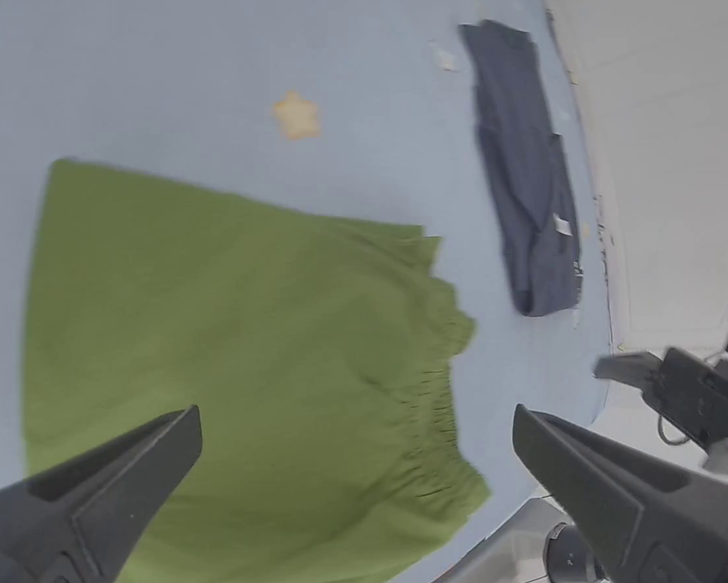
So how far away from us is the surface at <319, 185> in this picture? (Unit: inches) About 8.9 inches.
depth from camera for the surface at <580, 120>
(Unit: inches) About 25.5 inches.
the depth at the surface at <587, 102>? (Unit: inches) About 25.7 inches.
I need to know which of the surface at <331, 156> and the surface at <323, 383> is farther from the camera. The surface at <331, 156>.
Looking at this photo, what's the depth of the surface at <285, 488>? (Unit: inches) About 7.2 inches.
